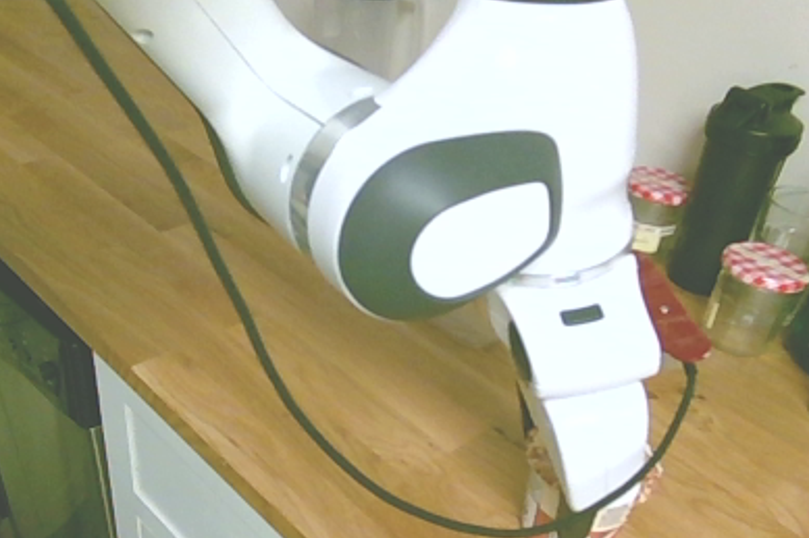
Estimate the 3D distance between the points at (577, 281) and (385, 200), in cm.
13.1
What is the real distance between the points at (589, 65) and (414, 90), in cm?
7.5
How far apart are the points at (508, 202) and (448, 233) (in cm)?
2.9
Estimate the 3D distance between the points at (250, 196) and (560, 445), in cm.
20.4
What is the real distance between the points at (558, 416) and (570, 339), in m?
0.039
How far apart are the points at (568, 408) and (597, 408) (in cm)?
1.4
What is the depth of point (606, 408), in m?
0.408
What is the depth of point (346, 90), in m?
0.382
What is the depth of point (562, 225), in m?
0.371
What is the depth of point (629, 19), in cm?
35.7
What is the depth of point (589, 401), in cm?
40.9
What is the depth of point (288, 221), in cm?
38.9
